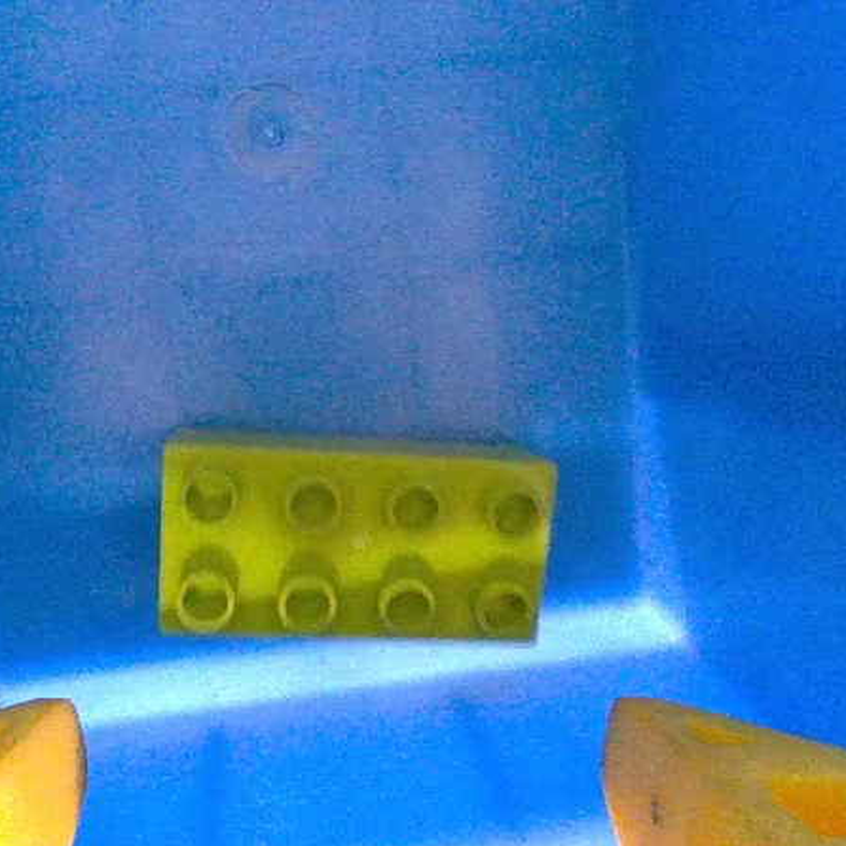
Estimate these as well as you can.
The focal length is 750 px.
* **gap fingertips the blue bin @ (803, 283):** 8.7cm
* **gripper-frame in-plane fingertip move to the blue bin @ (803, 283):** 6.4cm right, 4.9cm up
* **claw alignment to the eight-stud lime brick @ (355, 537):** 0.2cm right, 0.8cm up
